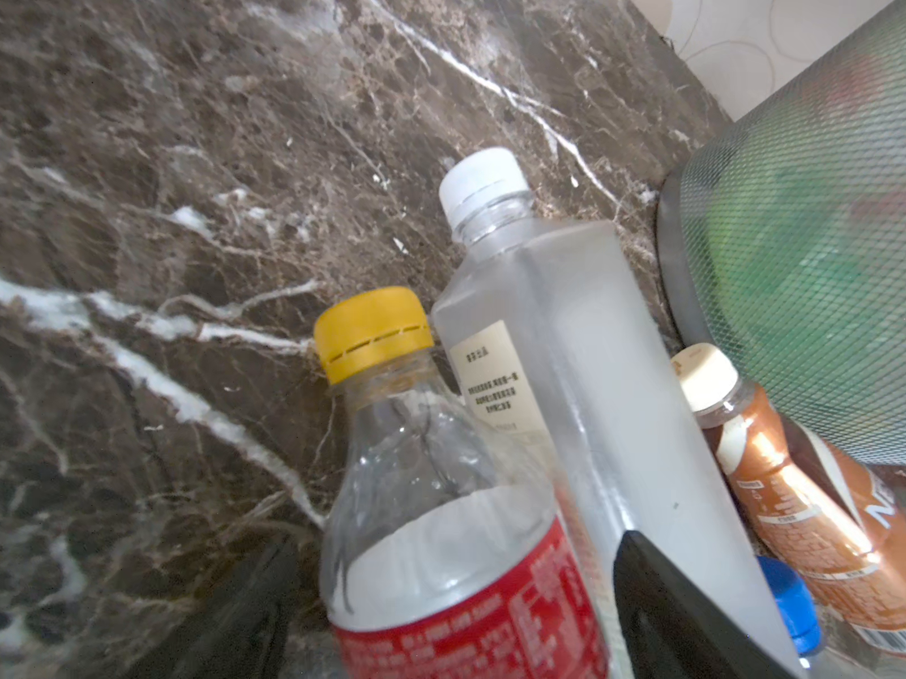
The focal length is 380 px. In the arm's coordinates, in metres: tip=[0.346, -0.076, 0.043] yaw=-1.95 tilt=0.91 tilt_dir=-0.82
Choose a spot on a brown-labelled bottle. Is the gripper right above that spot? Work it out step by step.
Brown-labelled bottle: pixel (829, 519)
Where the gripper would land: (450, 559)
Error right in the image ≈ 0.186 m
Error up in the image ≈ 0.001 m
Image right, in the arm's axes = (cos(yaw), sin(yaw)) = (cos(-1.95), sin(-1.95)) = (-0.370, -0.929)
Image up, in the arm's axes = (-sin(yaw), cos(yaw)) = (0.929, -0.370)
Move = error right × image right + error up × image up = 0.186 × (-0.370, -0.929) + 0.001 × (0.929, -0.370) = (-0.068, -0.173) m
Target = tip + move = (0.346, -0.076) + (-0.068, -0.173) = (0.278, -0.249) m
Distance to move = √((-0.068)² + (-0.173)²) = 0.186 m
Lined up (within 0.02 m)? 0.186 ≥ 0.02, so no
